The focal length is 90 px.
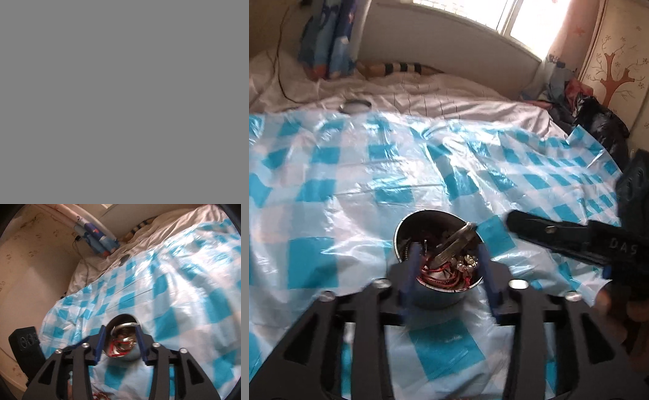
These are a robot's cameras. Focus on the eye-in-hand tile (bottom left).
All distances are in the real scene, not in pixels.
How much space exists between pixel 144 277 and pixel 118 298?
4.70 inches

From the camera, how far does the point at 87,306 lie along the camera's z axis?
45.7 centimetres

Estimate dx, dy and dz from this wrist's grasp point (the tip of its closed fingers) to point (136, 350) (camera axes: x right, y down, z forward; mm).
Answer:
(26, 44, 19)

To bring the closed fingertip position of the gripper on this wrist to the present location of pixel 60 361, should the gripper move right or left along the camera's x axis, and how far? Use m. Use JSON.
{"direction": "left", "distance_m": 0.051}

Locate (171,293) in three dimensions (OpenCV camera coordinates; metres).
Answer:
(0.105, -0.023, 0.170)

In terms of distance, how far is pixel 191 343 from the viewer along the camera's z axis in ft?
0.30

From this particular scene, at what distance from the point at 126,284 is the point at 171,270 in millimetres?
183

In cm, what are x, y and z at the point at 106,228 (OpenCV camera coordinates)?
(-12.9, -67.8, 60.6)

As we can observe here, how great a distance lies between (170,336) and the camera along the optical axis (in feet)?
0.44

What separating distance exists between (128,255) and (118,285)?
0.27 metres

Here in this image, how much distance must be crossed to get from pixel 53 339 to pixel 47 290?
0.59 metres

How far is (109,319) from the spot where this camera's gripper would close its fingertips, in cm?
15.8

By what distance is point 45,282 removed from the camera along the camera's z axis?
674mm

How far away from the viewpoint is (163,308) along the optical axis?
17.9 centimetres

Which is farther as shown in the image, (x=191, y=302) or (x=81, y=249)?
(x=81, y=249)

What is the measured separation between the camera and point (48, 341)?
31.3cm

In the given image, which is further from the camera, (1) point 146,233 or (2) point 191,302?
(1) point 146,233

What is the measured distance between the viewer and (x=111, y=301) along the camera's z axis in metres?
0.34

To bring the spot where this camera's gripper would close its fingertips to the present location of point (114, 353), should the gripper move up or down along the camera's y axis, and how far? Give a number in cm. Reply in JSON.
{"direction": "down", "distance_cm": 5.6}

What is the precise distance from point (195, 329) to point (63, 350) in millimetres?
168

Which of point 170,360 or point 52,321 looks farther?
point 52,321

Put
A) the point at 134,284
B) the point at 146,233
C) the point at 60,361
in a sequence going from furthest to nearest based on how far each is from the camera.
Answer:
the point at 146,233
the point at 134,284
the point at 60,361

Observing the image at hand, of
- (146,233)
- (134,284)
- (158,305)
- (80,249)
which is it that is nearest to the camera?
(158,305)

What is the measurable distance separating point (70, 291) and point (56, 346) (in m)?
0.45

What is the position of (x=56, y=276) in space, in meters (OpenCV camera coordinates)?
(-0.691, -0.308, 0.773)

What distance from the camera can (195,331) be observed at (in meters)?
0.10

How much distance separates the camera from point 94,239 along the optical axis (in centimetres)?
61.3
